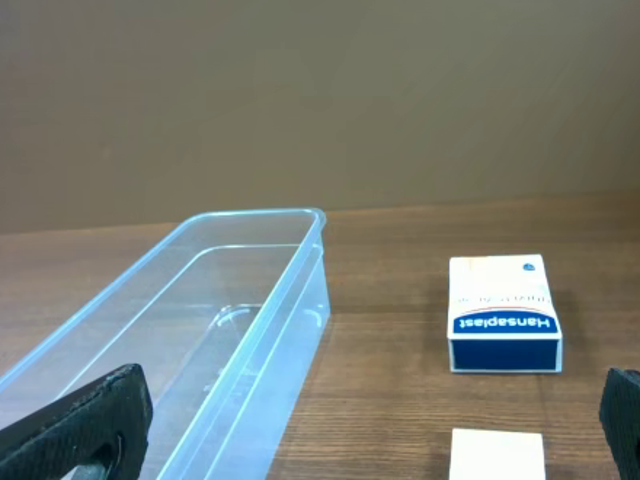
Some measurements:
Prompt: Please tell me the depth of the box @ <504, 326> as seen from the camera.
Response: approximately 33.6 centimetres

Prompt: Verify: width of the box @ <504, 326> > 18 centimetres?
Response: no

